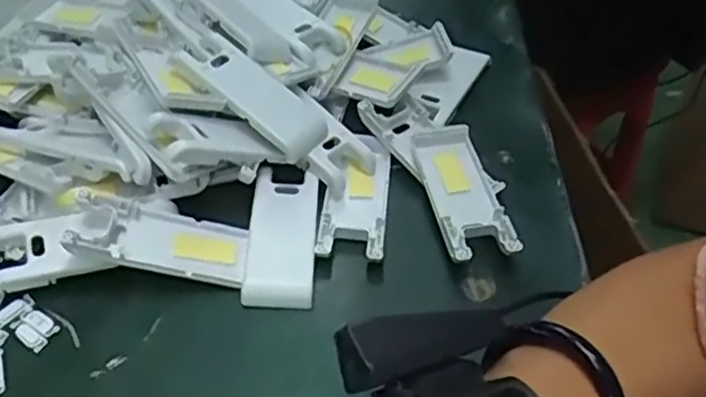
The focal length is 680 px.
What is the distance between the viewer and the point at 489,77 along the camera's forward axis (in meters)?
0.520

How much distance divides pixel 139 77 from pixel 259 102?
0.250 feet

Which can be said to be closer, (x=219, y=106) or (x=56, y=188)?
(x=56, y=188)

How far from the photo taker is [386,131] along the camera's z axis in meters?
0.449

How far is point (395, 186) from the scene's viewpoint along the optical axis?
43.4 cm

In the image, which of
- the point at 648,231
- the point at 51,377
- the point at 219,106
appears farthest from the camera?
the point at 648,231

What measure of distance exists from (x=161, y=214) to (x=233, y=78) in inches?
3.75

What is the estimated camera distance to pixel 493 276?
1.272 ft

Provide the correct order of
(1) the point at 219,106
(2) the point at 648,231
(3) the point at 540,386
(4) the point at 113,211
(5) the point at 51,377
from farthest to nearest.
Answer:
(2) the point at 648,231 → (1) the point at 219,106 → (4) the point at 113,211 → (5) the point at 51,377 → (3) the point at 540,386

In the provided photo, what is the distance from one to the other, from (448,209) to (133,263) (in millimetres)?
182

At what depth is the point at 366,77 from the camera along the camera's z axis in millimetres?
479

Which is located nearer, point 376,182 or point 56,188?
point 56,188

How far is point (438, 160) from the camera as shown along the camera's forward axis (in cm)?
43.2

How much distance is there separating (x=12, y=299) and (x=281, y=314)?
0.473 ft

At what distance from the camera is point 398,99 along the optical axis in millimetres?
450

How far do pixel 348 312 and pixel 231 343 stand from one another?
0.065 metres

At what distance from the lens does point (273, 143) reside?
0.413 m

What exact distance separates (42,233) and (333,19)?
0.829 ft

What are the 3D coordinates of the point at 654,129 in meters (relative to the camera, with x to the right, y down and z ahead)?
(0.506, -0.116, 1.142)

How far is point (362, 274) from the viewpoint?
0.393 metres

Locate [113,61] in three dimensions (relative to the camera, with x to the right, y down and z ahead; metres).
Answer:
(-0.149, -0.086, 0.425)

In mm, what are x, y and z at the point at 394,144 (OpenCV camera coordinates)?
(27, -35, 445)
